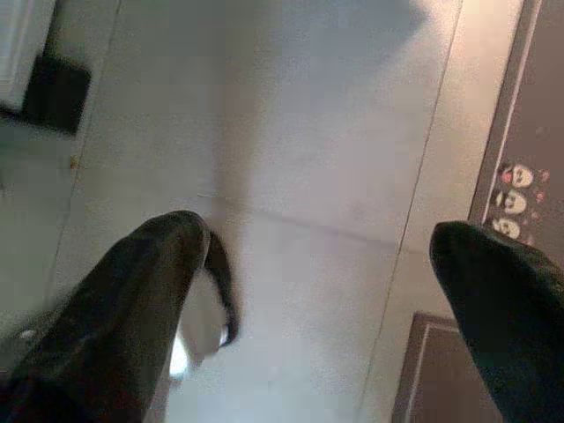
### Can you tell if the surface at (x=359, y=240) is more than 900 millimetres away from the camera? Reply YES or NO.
NO.

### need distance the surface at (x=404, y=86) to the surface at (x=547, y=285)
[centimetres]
63.1 centimetres.

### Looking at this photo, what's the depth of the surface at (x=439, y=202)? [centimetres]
63.7 centimetres.

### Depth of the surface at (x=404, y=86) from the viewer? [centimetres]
62.7 centimetres.

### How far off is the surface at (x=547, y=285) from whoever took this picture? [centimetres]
6.3 centimetres.

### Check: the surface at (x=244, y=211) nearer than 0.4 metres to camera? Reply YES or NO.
NO.

